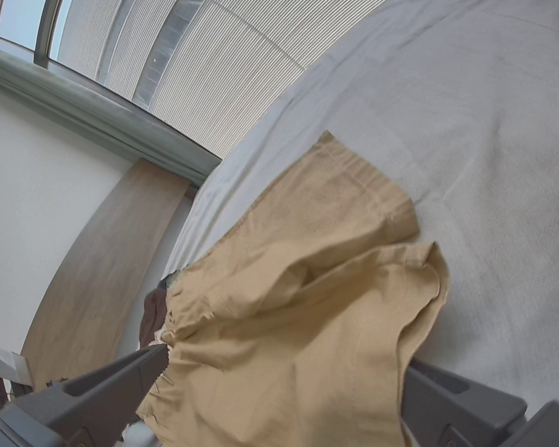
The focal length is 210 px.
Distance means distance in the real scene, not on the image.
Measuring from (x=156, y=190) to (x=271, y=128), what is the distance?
0.920m

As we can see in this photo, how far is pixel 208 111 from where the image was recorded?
1117 mm

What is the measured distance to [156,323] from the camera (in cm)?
44.3

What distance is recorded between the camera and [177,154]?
1.175 metres

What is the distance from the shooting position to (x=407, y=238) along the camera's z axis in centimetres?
13.7

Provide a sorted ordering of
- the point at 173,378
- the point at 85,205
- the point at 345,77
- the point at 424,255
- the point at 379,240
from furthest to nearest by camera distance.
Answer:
1. the point at 85,205
2. the point at 345,77
3. the point at 173,378
4. the point at 379,240
5. the point at 424,255

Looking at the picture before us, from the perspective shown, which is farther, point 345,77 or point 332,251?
point 345,77

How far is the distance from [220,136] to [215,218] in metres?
0.829

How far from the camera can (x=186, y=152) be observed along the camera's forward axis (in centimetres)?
118.0

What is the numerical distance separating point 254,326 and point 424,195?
0.199m

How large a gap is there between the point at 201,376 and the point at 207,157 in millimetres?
1242

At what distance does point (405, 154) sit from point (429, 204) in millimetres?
63

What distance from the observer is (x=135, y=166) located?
1.154 metres

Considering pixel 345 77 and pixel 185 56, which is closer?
pixel 345 77

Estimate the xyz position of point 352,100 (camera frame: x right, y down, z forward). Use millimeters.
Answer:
(121, -204, 310)

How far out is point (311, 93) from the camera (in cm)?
50.6

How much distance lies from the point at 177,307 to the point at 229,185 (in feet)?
1.455

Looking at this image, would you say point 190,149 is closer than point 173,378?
No

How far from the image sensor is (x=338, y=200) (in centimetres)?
21.4

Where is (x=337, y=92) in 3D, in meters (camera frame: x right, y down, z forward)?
(0.117, -0.260, 0.373)

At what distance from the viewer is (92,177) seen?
0.966 metres

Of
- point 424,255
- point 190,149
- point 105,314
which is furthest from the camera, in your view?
point 190,149

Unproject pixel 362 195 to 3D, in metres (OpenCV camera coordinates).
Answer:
(0.078, -0.027, 0.189)
